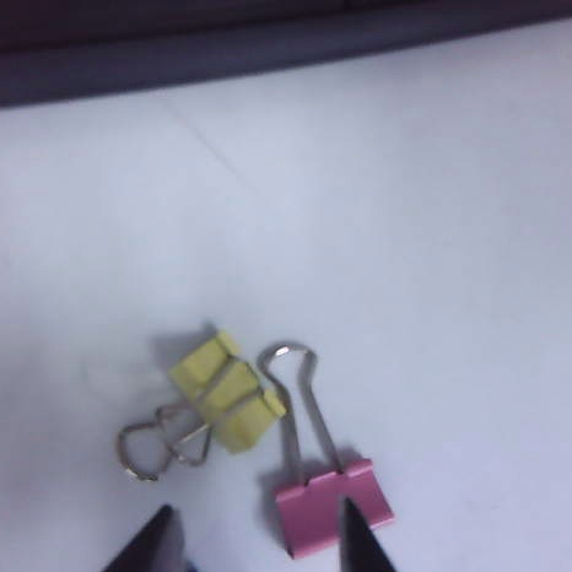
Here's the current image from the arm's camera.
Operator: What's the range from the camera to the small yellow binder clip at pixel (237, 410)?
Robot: The range from the camera to the small yellow binder clip at pixel (237, 410) is 0.127 m.
